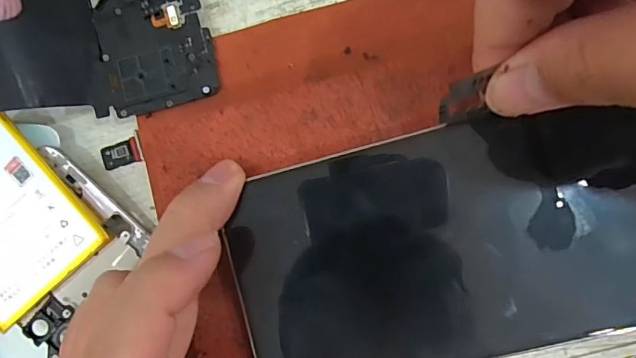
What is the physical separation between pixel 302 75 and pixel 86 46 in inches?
3.72

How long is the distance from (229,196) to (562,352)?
0.15 m

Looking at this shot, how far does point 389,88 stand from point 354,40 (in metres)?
0.04

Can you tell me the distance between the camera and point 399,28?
0.20 metres

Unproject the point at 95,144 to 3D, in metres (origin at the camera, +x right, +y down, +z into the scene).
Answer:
(-0.102, -0.016, 0.204)

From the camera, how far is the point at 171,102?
0.646 feet

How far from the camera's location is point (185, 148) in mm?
171

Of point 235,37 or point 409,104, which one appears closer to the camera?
point 409,104

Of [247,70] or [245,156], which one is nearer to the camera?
[245,156]

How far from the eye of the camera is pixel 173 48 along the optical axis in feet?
0.65

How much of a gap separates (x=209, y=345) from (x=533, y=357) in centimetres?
13.0

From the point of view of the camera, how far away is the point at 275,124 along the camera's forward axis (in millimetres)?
172

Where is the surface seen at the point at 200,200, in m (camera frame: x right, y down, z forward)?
(-0.039, 0.007, 0.150)

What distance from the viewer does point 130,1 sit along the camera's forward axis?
0.20 meters

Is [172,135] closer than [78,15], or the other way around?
[172,135]

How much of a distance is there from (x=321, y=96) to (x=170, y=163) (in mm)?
61

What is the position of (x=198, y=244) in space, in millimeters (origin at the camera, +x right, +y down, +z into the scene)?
(-35, 19, 131)

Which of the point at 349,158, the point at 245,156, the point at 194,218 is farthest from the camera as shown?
the point at 349,158

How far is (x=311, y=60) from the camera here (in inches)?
7.92

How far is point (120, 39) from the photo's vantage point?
19.8 centimetres

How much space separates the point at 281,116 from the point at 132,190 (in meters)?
0.08

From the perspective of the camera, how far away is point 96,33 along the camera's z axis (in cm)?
19.7

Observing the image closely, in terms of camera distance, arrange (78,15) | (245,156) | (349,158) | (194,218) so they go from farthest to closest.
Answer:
(349,158)
(78,15)
(245,156)
(194,218)
